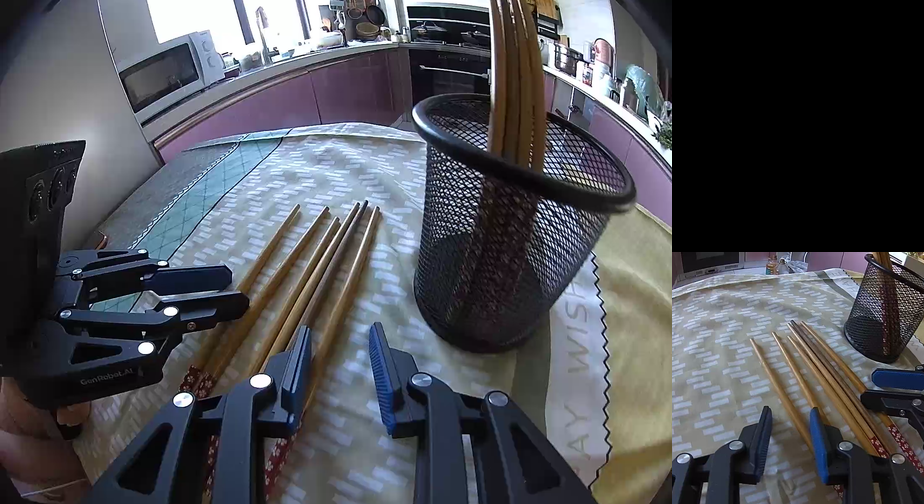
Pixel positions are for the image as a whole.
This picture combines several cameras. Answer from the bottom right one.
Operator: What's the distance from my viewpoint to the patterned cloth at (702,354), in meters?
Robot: approx. 0.147 m
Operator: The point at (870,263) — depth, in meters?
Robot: approx. 0.127 m
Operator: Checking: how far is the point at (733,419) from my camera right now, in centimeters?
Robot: approx. 11.9 cm
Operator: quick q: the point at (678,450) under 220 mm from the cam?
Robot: yes
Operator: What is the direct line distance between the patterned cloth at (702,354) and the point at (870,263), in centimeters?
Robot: approx. 17.8 cm
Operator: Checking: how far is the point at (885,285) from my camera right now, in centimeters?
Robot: approx. 12.4 cm
